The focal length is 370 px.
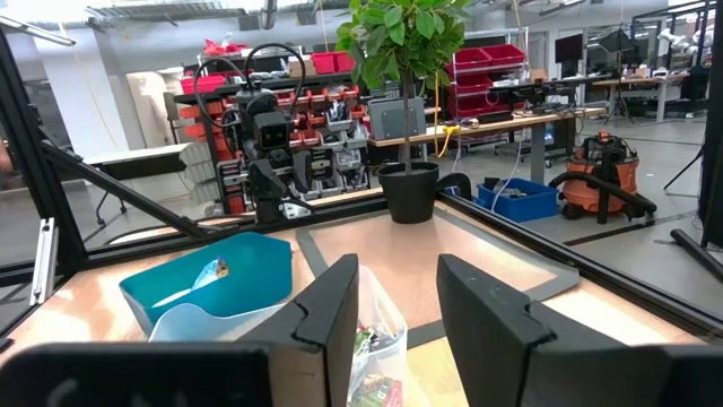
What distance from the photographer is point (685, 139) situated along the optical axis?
145.59 inches

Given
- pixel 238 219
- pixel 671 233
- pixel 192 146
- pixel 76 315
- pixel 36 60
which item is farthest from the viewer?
pixel 36 60

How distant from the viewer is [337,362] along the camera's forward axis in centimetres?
6.7

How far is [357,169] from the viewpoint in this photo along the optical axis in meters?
2.239

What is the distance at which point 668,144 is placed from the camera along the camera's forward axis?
3.660 meters

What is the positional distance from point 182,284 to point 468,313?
1.533 ft

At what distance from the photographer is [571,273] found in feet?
1.447

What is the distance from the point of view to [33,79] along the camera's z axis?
359.4 centimetres

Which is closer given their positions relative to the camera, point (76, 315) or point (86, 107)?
point (76, 315)

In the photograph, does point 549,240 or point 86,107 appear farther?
point 86,107

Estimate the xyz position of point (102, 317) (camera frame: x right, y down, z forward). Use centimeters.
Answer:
(-35.2, 15.1, 48.5)

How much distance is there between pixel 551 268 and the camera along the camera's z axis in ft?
1.502

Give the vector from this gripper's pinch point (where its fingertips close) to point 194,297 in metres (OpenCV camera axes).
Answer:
(-0.194, 0.082, 0.283)

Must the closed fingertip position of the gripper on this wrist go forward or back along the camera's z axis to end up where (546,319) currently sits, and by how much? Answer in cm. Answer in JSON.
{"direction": "back", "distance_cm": 4.3}

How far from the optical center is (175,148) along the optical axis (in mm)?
3422

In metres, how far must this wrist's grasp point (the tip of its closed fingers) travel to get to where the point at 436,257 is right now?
0.437

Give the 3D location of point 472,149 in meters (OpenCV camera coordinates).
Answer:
(1.227, -0.623, 4.143)

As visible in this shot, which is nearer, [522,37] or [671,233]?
[671,233]

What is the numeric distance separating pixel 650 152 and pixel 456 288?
4.354 metres

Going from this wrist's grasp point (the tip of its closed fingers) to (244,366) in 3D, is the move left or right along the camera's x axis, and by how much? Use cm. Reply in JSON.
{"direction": "left", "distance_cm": 2.2}

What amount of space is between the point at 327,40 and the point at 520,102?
7.102 ft

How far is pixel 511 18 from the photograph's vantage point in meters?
4.237

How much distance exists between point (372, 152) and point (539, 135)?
1250 mm

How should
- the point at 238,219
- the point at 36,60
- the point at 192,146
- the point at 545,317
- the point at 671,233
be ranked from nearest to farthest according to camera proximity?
1. the point at 545,317
2. the point at 238,219
3. the point at 671,233
4. the point at 192,146
5. the point at 36,60

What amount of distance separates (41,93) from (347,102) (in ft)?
11.654

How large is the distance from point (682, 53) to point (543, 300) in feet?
17.841

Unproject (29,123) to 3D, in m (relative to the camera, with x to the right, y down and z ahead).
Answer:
(-0.537, -0.130, 0.580)
